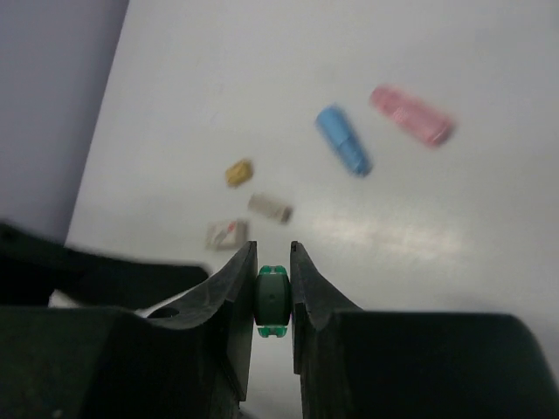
The tan block near x=238, y=172 appears at a camera distance of 16.5 in.
The depth of the spot at pixel x=510, y=381 is 1.2 in.
The green stick near x=273, y=298 has a depth from the camera of 4.8 in.
